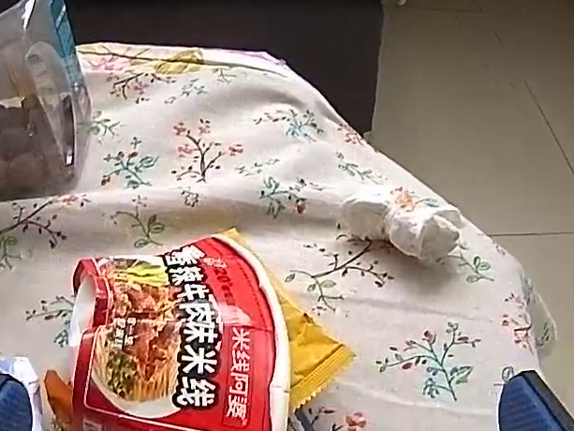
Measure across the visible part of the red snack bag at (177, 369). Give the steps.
Real size ≈ 8.9 cm
Edge pixels: (71, 369), (292, 369)
Size in pixels = 292 - 71 = 221 px
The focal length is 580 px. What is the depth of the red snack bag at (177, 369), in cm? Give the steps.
Distance = focal length × real size / size in pixels = 580 × 8.9 / 221 = 23.4 cm
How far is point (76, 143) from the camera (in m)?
0.383
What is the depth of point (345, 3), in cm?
59.9
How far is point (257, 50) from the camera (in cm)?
64.4
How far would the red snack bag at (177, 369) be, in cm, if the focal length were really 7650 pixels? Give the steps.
Distance = focal length × real size / size in pixels = 7650 × 8.9 / 221 = 308.1 cm
